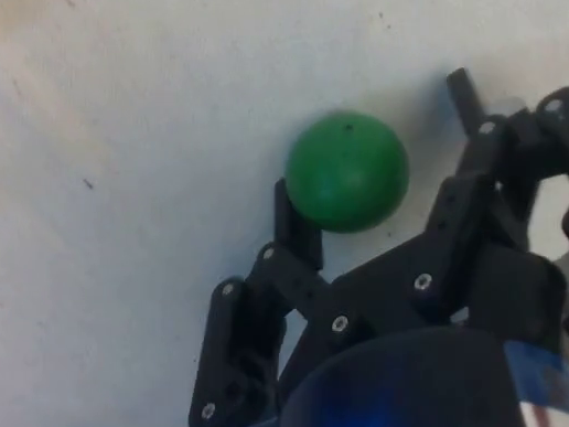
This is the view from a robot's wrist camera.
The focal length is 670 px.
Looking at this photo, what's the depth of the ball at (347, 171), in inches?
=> 8.7 inches
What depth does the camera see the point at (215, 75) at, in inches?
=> 9.4 inches
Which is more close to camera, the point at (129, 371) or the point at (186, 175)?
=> the point at (186, 175)
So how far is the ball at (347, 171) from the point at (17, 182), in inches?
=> 5.1 inches
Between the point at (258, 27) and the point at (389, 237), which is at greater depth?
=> the point at (389, 237)
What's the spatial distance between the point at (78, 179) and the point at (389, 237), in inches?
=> 5.1 inches
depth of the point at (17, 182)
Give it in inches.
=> 10.3 inches
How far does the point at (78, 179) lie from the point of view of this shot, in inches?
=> 10.3 inches
